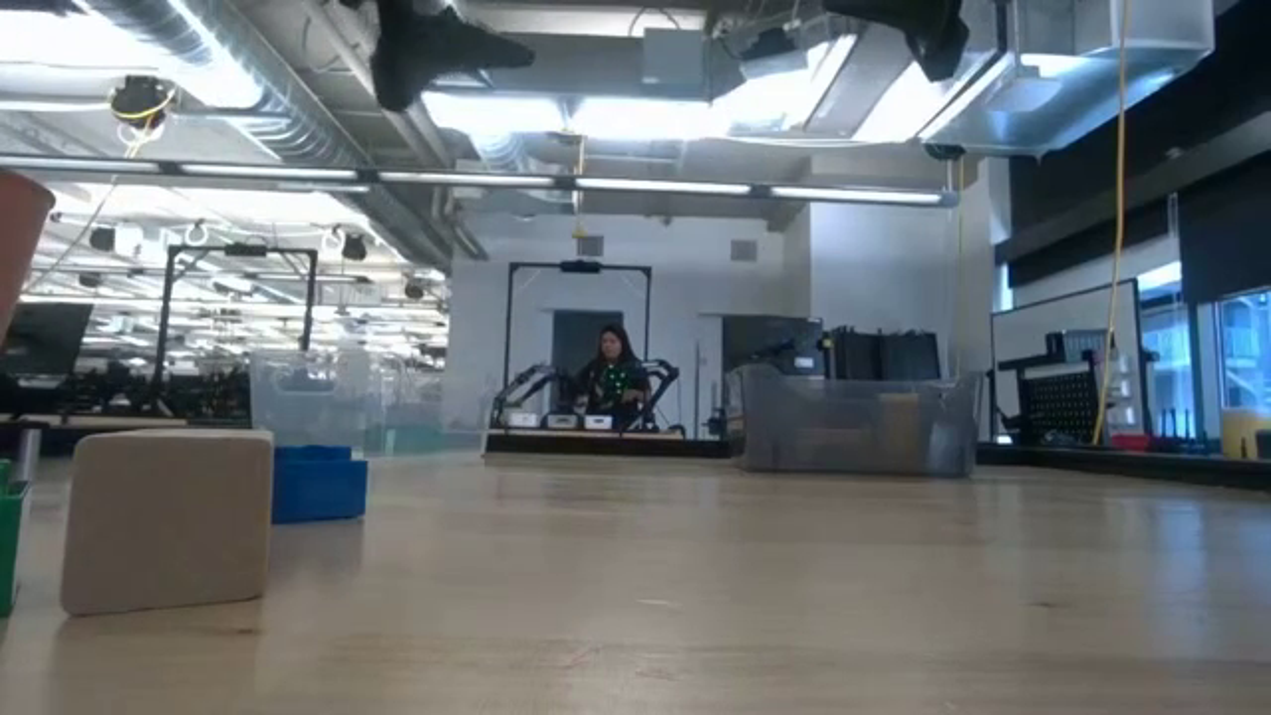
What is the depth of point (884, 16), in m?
0.412
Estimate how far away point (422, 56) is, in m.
0.377
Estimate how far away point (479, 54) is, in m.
0.377
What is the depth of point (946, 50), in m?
0.429
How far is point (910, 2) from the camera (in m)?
0.407
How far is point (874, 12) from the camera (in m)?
0.411
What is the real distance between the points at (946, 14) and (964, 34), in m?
0.025
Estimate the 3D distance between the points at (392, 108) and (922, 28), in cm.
34.2
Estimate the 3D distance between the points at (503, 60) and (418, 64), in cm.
5.0
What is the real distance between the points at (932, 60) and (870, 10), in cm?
6.1
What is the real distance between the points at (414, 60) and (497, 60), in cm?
4.8
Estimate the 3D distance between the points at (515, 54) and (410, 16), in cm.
7.1
